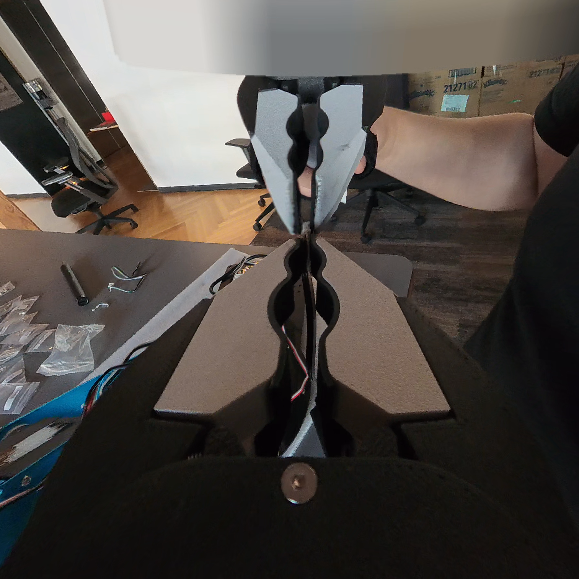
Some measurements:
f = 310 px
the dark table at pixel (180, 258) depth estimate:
551 mm
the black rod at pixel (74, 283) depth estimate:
562 mm
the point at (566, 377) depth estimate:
192 mm
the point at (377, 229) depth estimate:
2125 mm
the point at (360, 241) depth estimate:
2079 mm
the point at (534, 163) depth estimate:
299 mm
